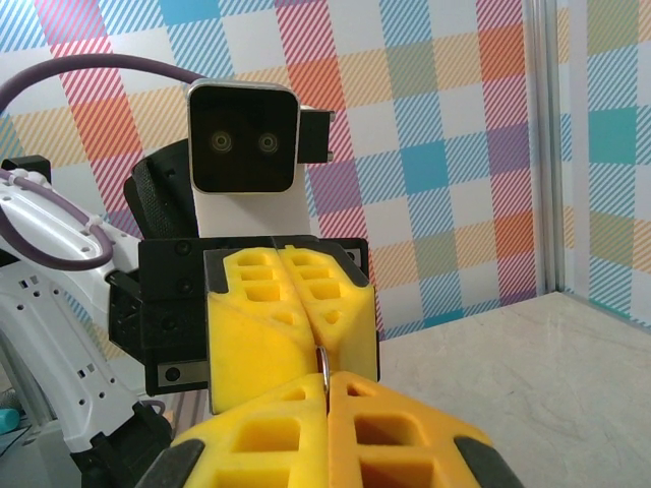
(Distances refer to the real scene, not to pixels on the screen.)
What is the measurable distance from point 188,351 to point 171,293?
0.085ft

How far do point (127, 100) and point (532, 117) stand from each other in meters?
0.725

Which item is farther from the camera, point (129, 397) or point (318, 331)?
point (129, 397)

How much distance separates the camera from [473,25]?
0.702 meters

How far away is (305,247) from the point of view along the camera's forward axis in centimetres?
15.4

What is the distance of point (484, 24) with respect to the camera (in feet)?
2.315

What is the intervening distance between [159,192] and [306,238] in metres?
0.108

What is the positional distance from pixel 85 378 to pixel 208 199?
329 millimetres

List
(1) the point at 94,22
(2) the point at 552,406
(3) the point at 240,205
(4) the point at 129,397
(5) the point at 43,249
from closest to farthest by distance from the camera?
(3) the point at 240,205 < (5) the point at 43,249 < (4) the point at 129,397 < (2) the point at 552,406 < (1) the point at 94,22

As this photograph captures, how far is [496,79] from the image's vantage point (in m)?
0.734

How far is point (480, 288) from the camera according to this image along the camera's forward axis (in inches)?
32.93

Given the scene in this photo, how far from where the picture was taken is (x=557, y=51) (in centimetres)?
71.0

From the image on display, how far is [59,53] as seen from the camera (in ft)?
1.979

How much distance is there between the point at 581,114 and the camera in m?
0.693

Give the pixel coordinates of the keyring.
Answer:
(324, 366)

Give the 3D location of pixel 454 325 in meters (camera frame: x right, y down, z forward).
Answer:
(0.252, 0.152, 0.753)

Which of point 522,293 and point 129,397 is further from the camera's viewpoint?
point 522,293

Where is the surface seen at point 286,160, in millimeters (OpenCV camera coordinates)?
(-14, -35, 165)
